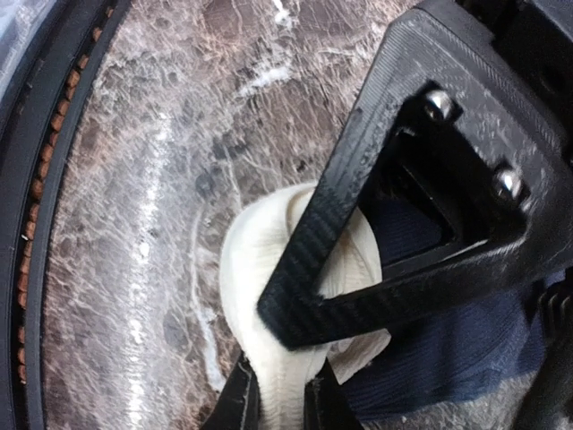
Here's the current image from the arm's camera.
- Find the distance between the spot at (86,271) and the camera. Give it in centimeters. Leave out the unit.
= 9.9
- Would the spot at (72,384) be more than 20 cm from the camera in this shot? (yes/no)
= No
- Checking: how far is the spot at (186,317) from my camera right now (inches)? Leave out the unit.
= 4.0
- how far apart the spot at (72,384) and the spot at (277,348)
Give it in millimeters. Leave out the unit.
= 88
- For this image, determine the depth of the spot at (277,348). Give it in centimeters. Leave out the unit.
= 7.2
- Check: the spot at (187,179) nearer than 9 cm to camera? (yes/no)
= No
